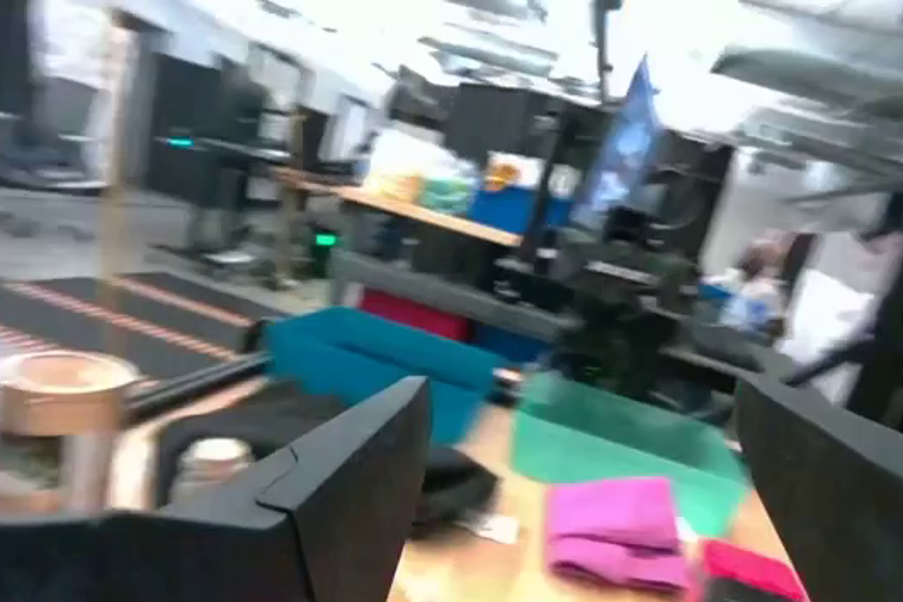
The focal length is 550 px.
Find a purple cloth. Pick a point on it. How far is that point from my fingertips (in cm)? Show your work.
Where the fingertips would meet: pixel (576, 408), depth ~ 11.0 cm
Purple cloth: pixel (613, 536), depth ~ 45.9 cm
Ahead = object depth - fingertip depth = 45.9 - 11.0 = 34.9 cm
Right of the fingertips ~ 6.4 cm
Down from the fingertips ~ 16.9 cm
Distance = sqrt(ahead**2 + right**2 + down**2) = sqrt(34.9**2 + 6.4**2 + 16.9**2) = 39.3 cm
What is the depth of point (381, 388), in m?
0.608
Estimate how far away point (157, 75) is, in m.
4.844
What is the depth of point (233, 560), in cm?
4.9
